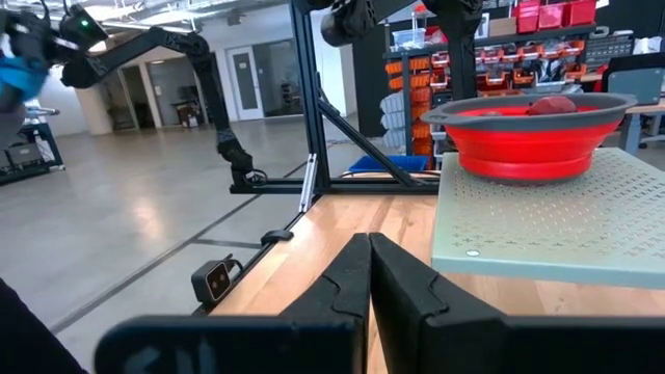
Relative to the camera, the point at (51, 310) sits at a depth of 1.933 m.
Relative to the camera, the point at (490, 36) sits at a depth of 2.000 m.
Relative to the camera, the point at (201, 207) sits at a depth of 3.241 m.
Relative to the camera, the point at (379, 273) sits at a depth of 0.084 m.
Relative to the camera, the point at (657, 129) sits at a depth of 3.356 m.
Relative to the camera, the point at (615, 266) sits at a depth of 0.217 m.
